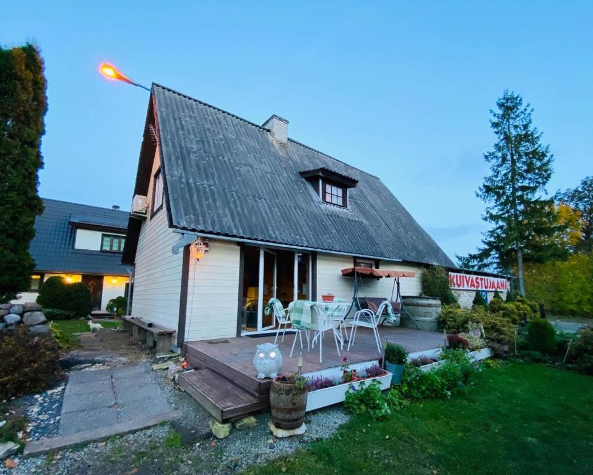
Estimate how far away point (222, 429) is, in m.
3.158
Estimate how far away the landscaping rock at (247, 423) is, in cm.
332.8
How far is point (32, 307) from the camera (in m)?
5.918
